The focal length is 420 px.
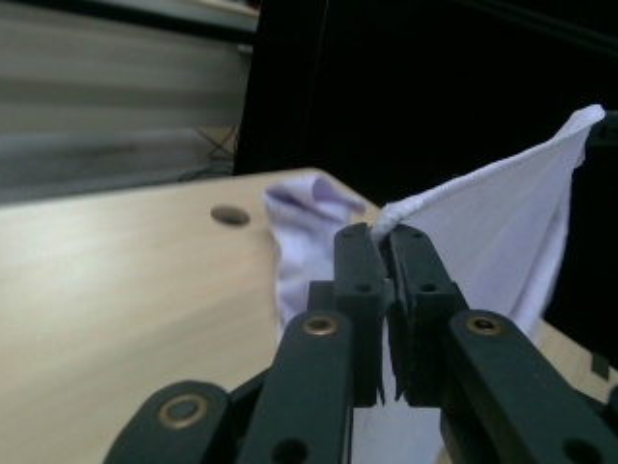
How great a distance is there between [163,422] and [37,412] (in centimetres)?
28.4

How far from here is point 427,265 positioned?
85 mm

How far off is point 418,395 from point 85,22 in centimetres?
156.1

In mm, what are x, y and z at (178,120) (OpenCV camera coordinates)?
(-527, -452, 1746)

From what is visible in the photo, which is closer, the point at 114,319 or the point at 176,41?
the point at 114,319

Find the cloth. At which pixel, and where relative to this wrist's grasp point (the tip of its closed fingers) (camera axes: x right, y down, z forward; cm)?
(497, 221), offset (5.2, -1.1, 3.9)

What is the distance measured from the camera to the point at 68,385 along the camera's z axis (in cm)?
29.4

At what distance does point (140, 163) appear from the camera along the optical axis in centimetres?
189.7

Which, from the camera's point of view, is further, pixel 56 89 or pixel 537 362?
pixel 56 89

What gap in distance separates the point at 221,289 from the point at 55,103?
1.280 metres

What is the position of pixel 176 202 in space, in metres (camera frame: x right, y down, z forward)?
(-0.160, -0.036, 0.524)

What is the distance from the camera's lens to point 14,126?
1.329m

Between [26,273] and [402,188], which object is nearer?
[26,273]

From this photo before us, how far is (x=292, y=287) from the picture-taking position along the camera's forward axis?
43.1 centimetres

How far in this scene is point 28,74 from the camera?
1.277 meters

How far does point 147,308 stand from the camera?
1.216 feet

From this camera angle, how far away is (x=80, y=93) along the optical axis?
55.53 inches

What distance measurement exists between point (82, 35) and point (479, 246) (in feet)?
4.998
